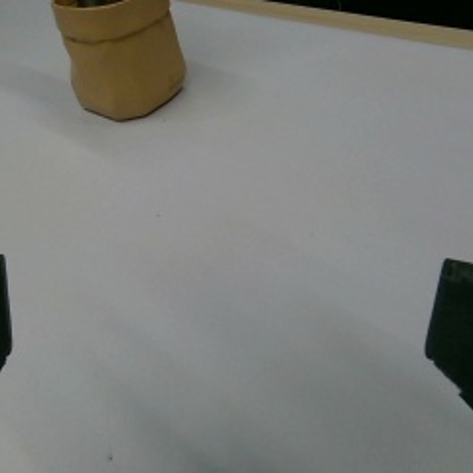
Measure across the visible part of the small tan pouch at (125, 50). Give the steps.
Physical span ≈ 7.5 cm
Endpoints: (71, 65), (176, 38)
Span in pixels = √((176 − 71)² + (65 − 38)²) = 108 px
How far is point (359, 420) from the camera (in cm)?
14.4
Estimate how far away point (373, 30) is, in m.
0.363
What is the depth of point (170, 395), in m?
0.160
